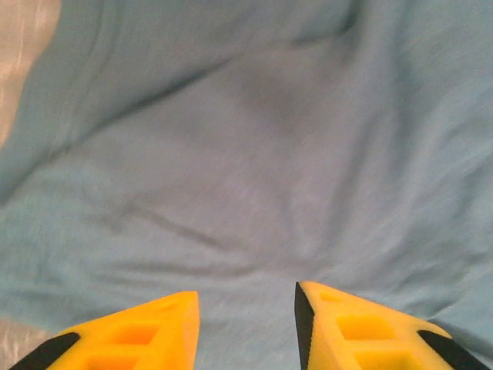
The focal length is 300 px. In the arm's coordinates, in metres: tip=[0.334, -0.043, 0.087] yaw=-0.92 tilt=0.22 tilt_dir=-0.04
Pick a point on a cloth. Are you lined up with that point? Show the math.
Cloth: pixel (229, 150)
Where the gripper would land: (228, 213)
Error right in the image ≈ 0.002 m
Error up in the image ≈ 0.035 m
Image right, in the arm's axes = (cos(yaw), sin(yaw)) = (cos(-0.92), sin(-0.92)) = (0.606, -0.796)
Image up, in the arm's axes = (-sin(yaw), cos(yaw)) = (0.796, 0.606)
Move = error right × image right + error up × image up = 0.002 × (0.606, -0.796) + 0.035 × (0.796, 0.606) = (0.029, 0.020) m
Goal = tip + move = (0.334, -0.043) + (0.029, 0.020) = (0.363, -0.023) m
Distance to move = √(0.029² + 0.020²) = 0.035 m
Lined up (within 0.02 m)? 0.035 ≥ 0.02, so no
